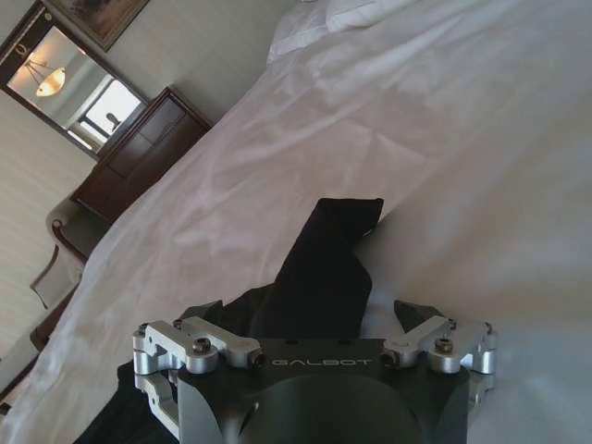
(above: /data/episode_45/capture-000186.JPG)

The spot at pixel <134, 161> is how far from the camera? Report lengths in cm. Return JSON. {"answer_cm": 281.5}
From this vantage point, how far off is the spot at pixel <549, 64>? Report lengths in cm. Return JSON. {"answer_cm": 24.0}
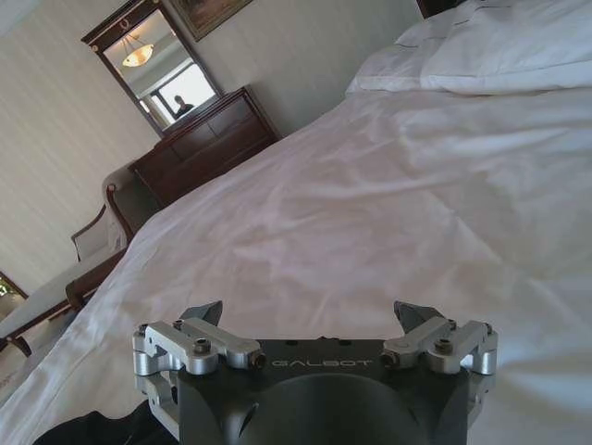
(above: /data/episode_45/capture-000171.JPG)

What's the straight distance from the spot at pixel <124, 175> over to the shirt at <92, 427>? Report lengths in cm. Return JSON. {"answer_cm": 279.0}
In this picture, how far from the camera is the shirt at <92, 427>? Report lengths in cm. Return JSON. {"answer_cm": 44.1}
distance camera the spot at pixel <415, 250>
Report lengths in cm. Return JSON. {"answer_cm": 40.5}
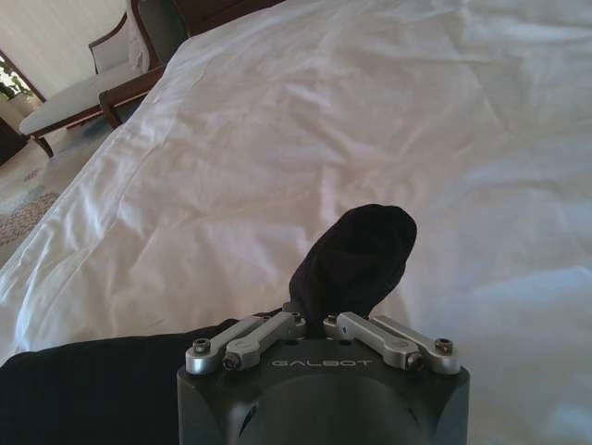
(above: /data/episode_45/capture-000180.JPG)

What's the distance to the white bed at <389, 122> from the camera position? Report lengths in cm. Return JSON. {"answer_cm": 55.8}
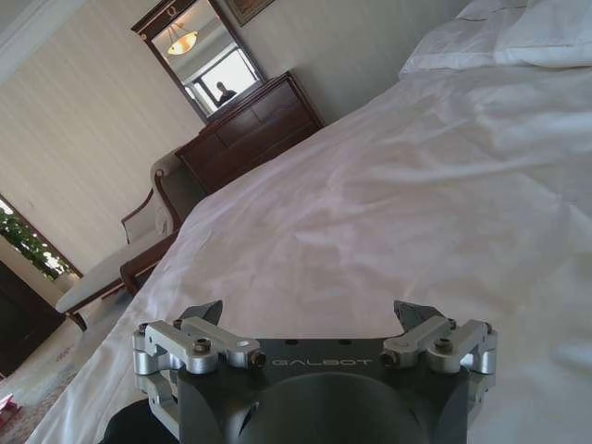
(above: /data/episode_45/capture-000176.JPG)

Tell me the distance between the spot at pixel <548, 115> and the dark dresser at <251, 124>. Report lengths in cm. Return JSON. {"answer_cm": 262.0}
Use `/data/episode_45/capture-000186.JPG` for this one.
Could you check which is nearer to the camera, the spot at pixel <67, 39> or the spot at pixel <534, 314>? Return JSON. {"answer": "spot at pixel <534, 314>"}
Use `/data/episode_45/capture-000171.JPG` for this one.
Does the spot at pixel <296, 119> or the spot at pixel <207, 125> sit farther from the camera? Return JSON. {"answer": "spot at pixel <296, 119>"}
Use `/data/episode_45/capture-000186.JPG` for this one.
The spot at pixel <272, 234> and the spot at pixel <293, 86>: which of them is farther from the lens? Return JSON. {"answer": "spot at pixel <293, 86>"}
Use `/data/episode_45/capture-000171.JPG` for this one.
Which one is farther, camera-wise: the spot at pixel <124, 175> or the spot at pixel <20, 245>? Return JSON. {"answer": "spot at pixel <20, 245>"}
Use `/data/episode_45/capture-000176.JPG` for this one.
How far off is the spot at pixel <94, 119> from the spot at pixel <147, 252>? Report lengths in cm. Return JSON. {"answer_cm": 243.4}
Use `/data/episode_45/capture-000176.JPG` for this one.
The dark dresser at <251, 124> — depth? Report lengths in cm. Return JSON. {"answer_cm": 292.8}
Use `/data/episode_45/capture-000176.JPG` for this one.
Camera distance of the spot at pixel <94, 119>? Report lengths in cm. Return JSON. {"answer_cm": 347.2}
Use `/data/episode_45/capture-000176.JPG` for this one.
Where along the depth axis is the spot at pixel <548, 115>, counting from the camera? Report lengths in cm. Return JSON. {"answer_cm": 48.4}
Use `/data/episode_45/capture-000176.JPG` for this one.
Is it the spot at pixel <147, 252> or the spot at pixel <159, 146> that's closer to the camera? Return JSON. {"answer": "spot at pixel <147, 252>"}
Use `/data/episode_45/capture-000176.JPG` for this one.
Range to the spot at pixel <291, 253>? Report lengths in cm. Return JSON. {"answer_cm": 61.5}
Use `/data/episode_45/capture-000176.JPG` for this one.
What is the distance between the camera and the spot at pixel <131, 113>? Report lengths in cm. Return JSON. {"answer_cm": 342.3}
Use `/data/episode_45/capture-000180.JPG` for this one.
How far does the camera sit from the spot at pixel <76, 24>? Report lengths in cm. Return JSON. {"answer_cm": 344.4}
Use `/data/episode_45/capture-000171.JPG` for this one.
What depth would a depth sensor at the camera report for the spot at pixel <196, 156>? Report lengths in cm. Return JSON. {"answer_cm": 297.9}
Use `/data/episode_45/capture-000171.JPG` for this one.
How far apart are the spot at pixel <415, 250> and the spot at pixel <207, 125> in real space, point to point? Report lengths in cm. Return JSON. {"answer_cm": 273.9}
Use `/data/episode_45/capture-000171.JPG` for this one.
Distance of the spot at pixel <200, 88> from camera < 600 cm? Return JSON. {"answer": true}
